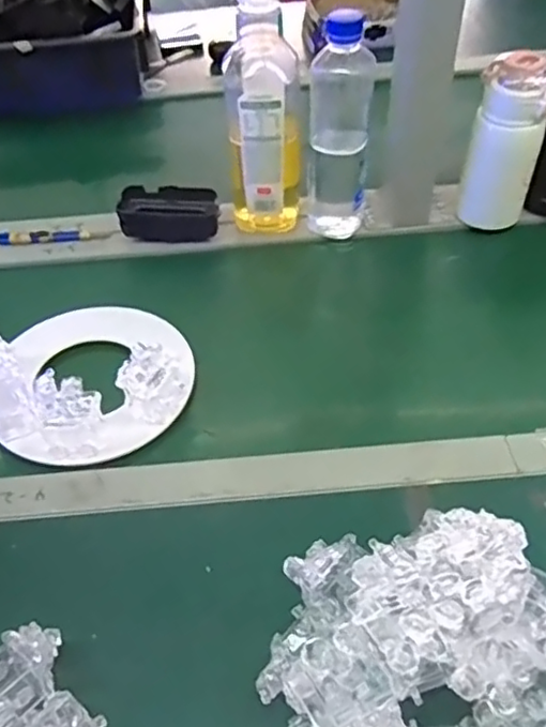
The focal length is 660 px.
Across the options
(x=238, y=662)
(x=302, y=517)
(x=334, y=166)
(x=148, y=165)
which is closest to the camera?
(x=238, y=662)

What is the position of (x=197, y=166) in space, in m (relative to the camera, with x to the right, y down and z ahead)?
(-0.122, -0.311, 1.089)

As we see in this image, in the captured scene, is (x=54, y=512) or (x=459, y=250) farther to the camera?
(x=459, y=250)

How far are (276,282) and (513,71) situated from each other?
30.5cm

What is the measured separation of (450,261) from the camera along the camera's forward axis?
0.750 meters

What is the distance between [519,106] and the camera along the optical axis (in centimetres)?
66.4

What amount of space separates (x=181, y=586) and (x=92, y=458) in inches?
5.43

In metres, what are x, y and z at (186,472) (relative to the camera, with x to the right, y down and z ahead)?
(-0.071, 0.091, 0.532)

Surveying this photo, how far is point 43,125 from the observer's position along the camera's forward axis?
1013mm

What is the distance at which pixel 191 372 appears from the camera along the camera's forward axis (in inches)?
23.24

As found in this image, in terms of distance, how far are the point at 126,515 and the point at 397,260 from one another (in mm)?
423

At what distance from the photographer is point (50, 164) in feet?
3.507

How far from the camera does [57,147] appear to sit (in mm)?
1047

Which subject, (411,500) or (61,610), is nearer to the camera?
(61,610)

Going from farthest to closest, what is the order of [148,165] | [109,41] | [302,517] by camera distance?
[148,165] → [109,41] → [302,517]

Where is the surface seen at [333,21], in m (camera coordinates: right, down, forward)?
(0.053, -0.301, 0.624)

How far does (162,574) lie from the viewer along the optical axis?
467 millimetres

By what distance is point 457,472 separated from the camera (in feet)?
1.732

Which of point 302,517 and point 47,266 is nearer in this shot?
point 302,517

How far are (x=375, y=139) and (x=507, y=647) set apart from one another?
1.968 ft

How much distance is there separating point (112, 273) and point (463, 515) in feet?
1.606

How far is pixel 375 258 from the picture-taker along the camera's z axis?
0.749 meters

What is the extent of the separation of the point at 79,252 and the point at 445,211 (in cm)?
41.4
